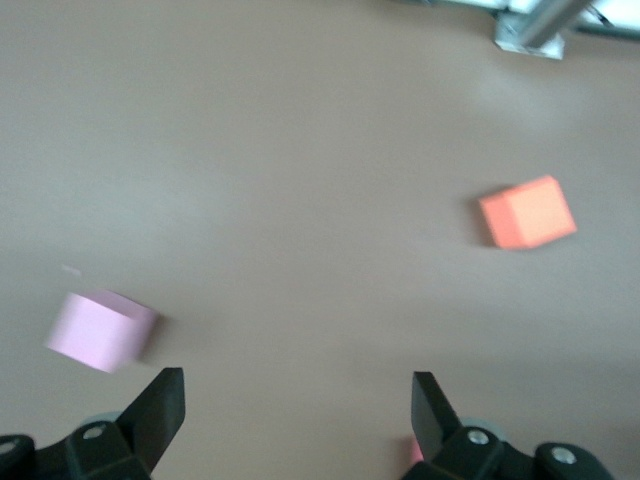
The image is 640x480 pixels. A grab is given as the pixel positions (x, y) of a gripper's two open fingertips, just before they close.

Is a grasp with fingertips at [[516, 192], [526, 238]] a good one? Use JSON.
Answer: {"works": false, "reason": "too_narrow"}

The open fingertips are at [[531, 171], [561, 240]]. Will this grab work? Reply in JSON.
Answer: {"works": true}

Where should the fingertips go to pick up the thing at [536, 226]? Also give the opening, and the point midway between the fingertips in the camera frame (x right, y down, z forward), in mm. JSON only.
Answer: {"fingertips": [[498, 188], [551, 241]], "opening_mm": 89, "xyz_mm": [239, -35, 458]}

